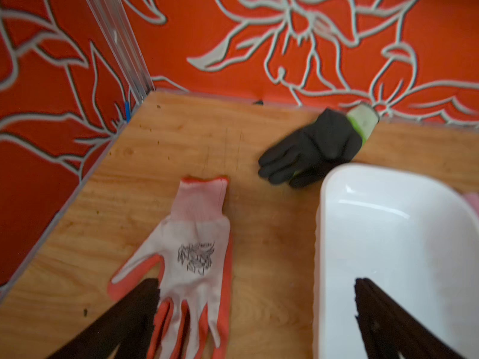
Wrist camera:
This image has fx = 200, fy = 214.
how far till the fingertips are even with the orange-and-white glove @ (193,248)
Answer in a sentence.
The forward offset of the orange-and-white glove @ (193,248) from the gripper's fingertips along the gripper's pointing direction is 4.2 inches.

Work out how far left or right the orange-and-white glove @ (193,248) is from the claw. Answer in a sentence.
To be in line with the orange-and-white glove @ (193,248), the fingertips should slide 2.7 inches left.

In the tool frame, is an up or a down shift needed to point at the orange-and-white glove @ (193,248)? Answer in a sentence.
In the end effector's frame, the vertical direction toward the orange-and-white glove @ (193,248) is down.

